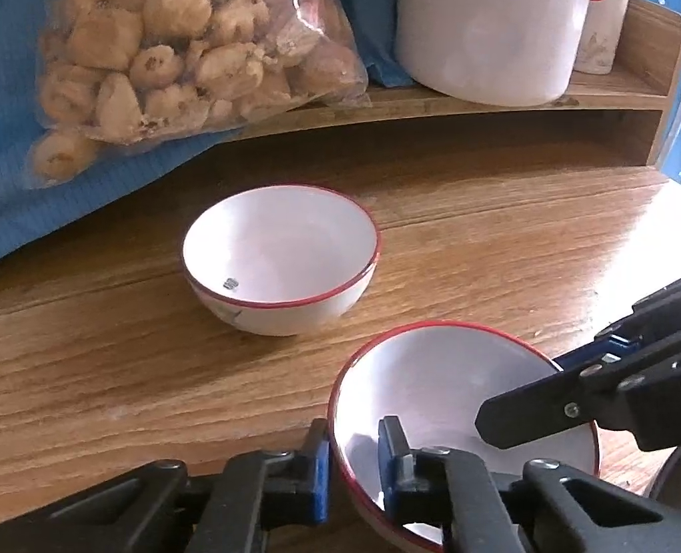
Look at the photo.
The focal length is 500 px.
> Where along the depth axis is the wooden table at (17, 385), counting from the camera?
I'd say 7.8 in.
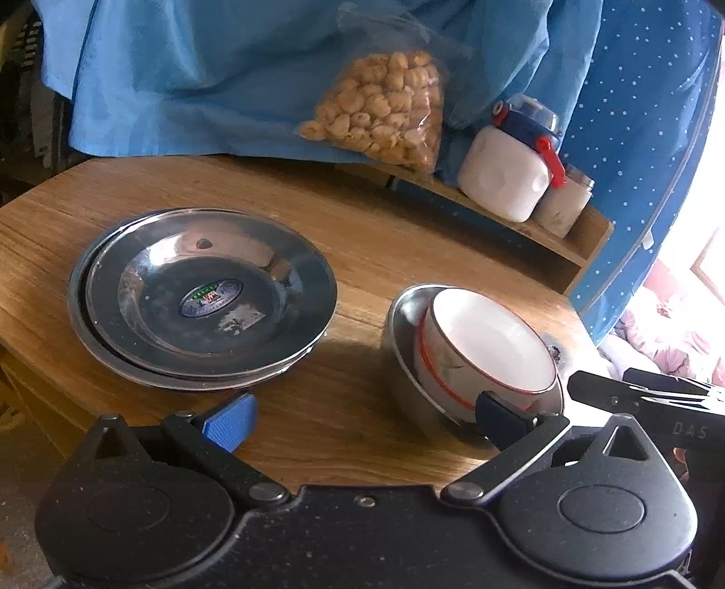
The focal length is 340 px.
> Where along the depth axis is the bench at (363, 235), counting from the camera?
I'd say 14.4 in.
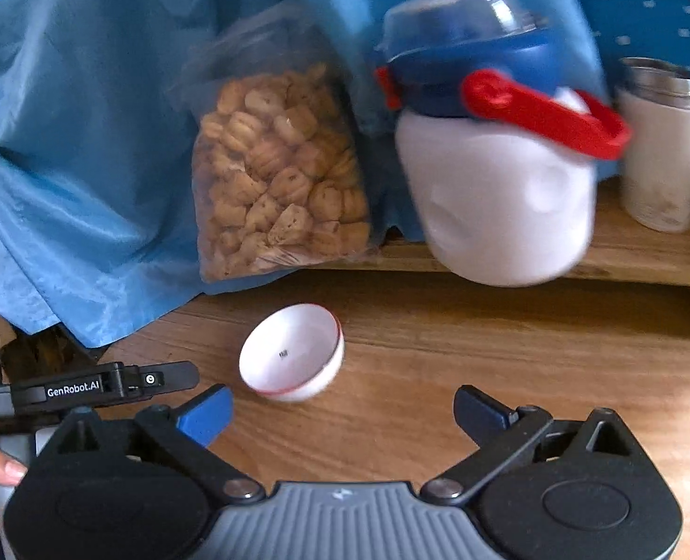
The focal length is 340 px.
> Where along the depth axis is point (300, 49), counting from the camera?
I'd say 8.7 in.
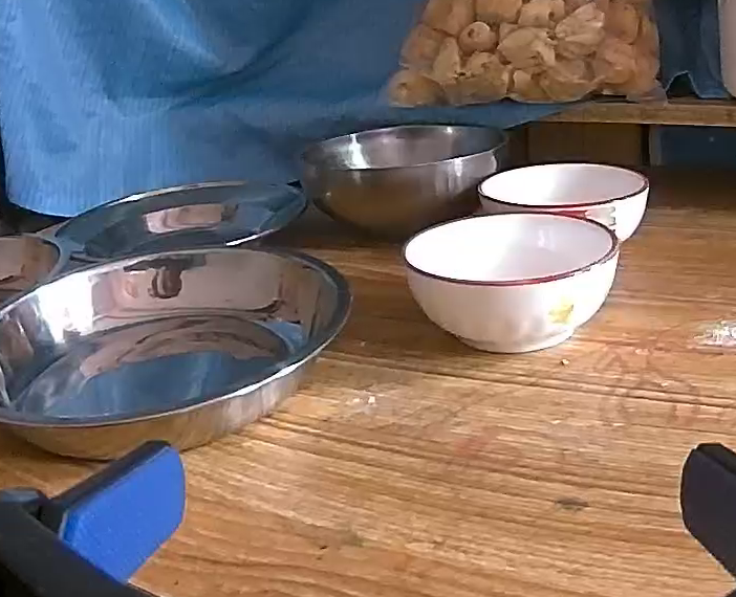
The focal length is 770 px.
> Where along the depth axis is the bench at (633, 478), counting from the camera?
I'd say 8.6 in.
